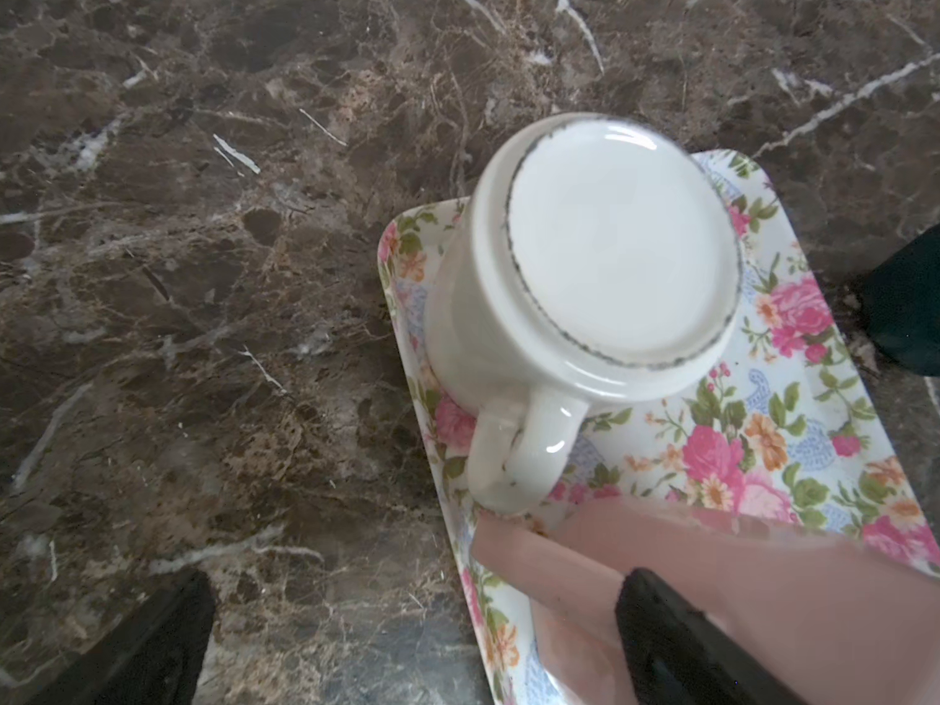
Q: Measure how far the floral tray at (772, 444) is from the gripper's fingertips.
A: 20.3 cm.
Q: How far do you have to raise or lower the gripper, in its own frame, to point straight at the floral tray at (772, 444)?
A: 3.6 cm down.
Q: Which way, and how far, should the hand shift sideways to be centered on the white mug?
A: 4.4 cm to the right.
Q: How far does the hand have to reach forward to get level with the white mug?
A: 3.9 cm.
